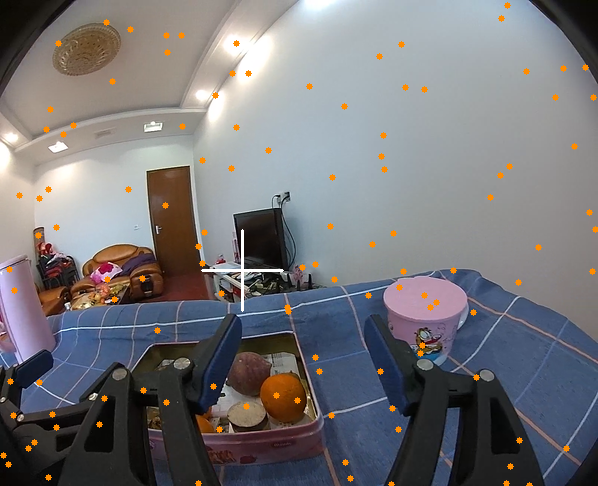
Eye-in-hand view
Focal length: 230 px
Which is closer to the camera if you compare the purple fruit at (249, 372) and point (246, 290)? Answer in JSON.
{"result": "purple fruit at (249, 372)"}
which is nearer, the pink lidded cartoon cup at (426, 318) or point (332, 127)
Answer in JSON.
{"result": "pink lidded cartoon cup at (426, 318)"}
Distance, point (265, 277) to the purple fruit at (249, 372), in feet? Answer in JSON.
{"result_ft": 5}
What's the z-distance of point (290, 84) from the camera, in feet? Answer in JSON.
{"result_ft": 4}
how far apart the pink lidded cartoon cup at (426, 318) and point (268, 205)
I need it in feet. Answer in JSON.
{"result_ft": 6}
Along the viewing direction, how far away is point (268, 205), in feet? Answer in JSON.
{"result_ft": 6}
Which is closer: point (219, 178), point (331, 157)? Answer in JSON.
{"result": "point (331, 157)"}
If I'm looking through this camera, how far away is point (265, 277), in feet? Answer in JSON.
{"result_ft": 6}
